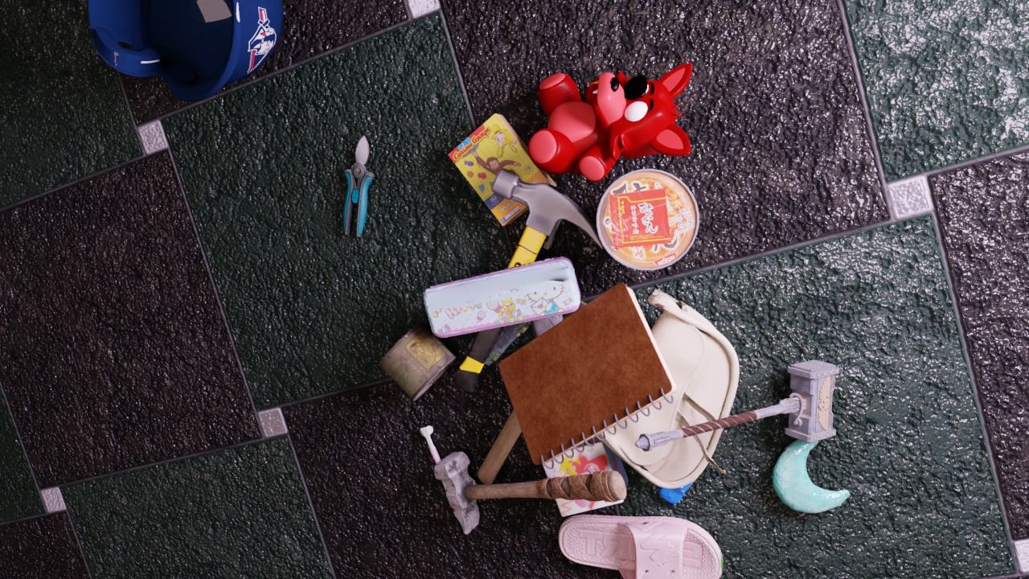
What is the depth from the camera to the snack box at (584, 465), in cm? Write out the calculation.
Opposite edges: (556, 501), (625, 475)
Real size across the view ≈ 10.6 cm
Apparent size = √((625 − 556)² + (501 − 475)²) = 74 px
Focal length ≈ 740 px
Distance from the camera = focal length × real size / apparent size = 740 × 10.6 / 74 = 106.0 cm
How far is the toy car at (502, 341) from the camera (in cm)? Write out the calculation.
Opposite edges: (524, 322), (484, 363)
Real size across the view ≈ 8.4 cm
Apparent size = √((524 − 484)² + (363 − 322)²) = 57 px
Distance from the camera = focal length × real size / apparent size = 740 × 8.4 / 57 = 109.1 cm
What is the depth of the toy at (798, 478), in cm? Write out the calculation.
Opposite edges: (788, 445), (827, 510)
Real size across the view ≈ 10.3 cm
Apparent size = √((827 − 788)² + (510 − 445)²) = 76 px
Distance from the camera = focal length × real size / apparent size = 740 × 10.3 / 76 = 100.3 cm
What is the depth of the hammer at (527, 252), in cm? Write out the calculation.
Opposite edges: (513, 172), (468, 392)
Real size across the view ≈ 31.4 cm
Apparent size = √((513 − 468)² + (392 − 172)²) = 225 px
Distance from the camera = focal length × real size / apparent size = 740 × 31.4 / 225 = 103.3 cm
